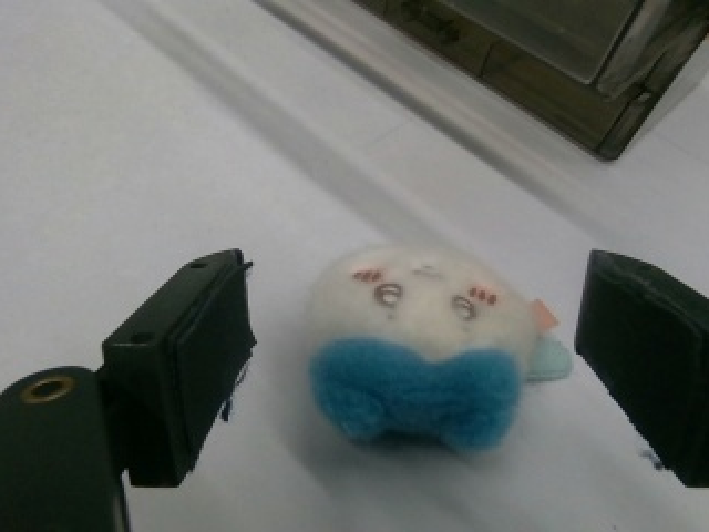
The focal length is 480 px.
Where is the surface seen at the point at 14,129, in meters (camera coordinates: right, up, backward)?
(-0.131, 0.053, -0.190)

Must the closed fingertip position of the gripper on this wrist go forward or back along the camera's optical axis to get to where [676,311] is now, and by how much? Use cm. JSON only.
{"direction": "back", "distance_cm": 3.9}

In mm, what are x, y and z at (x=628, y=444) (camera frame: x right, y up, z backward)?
(84, -55, -144)

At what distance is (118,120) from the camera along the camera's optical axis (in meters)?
0.200

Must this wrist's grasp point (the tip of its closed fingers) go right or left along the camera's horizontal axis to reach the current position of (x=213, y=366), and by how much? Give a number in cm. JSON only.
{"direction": "left", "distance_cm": 3.7}

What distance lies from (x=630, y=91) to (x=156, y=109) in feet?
0.669

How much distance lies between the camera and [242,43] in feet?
0.807

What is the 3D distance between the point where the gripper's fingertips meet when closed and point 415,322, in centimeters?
1.3

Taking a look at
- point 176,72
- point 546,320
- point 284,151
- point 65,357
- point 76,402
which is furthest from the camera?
point 176,72

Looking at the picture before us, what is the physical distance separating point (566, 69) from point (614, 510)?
129mm

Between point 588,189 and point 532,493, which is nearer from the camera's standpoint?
point 532,493

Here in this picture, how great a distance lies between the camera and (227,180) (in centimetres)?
18.8

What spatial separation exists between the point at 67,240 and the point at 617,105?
0.226 meters

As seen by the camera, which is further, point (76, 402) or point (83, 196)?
point (83, 196)

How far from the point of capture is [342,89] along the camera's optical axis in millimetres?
234

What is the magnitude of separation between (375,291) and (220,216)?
0.256 feet

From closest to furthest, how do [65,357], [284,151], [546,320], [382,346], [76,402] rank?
[76,402]
[382,346]
[65,357]
[546,320]
[284,151]

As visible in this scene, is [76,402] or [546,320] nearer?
[76,402]

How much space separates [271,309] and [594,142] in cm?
17.4

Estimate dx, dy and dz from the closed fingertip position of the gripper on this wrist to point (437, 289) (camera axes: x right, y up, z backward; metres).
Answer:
(0.008, 0.000, -0.016)

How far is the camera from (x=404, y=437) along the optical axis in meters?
0.137

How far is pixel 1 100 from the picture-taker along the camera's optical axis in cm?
19.9

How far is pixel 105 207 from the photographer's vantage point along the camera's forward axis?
0.568 feet

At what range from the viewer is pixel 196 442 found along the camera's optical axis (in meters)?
0.075

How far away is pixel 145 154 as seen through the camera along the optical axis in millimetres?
191

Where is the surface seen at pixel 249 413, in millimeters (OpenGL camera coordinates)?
(-29, -41, -137)
